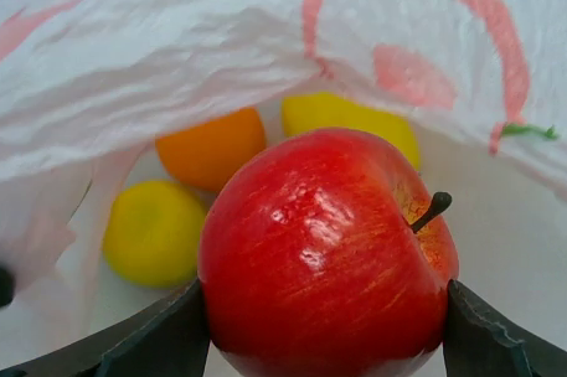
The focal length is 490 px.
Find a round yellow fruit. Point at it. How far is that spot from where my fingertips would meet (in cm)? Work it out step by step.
Where the fingertips would meet: pixel (328, 292), depth ≈ 14.9 cm
Round yellow fruit: pixel (153, 230), depth ≈ 34.0 cm
Ahead = object depth - fingertip depth = 34.0 - 14.9 = 19.1 cm
Right of the fingertips ≈ -13.1 cm
Down from the fingertips ≈ -2.2 cm
Straight-line distance = √(ahead² + right² + down²) = √(19.1² + (-13.1)² + (-2.2)²) = 23.3 cm
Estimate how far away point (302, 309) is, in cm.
11.1
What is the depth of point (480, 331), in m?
0.107
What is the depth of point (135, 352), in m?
0.092
